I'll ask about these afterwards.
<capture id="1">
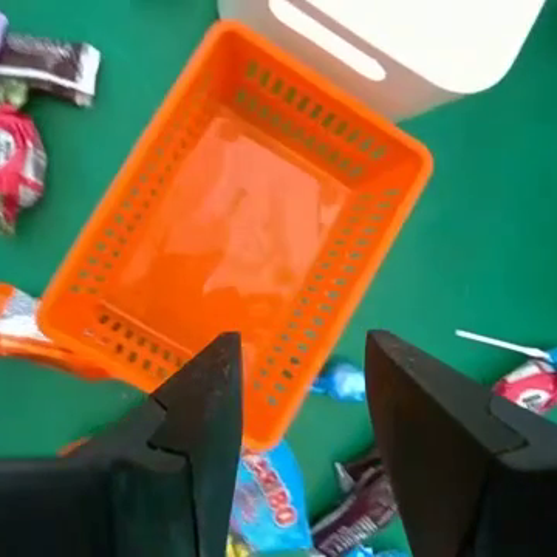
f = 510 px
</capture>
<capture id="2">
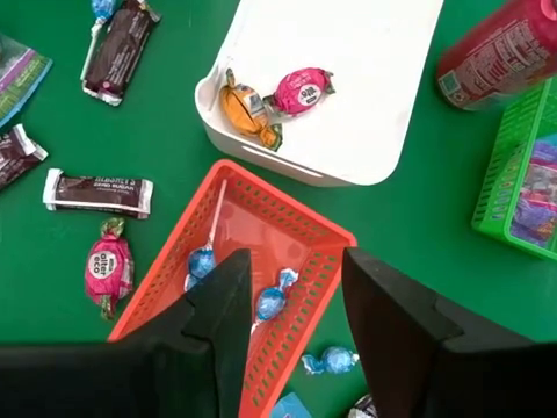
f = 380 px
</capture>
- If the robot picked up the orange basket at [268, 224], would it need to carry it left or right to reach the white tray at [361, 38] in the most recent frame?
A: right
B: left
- A
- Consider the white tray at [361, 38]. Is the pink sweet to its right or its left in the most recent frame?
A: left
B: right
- A
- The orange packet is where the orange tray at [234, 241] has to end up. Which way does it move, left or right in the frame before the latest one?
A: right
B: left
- B
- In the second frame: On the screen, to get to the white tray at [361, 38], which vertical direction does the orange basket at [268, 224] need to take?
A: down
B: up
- B
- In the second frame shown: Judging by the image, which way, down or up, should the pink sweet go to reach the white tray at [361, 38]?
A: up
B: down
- A
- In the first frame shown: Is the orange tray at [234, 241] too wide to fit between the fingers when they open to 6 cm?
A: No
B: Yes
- B
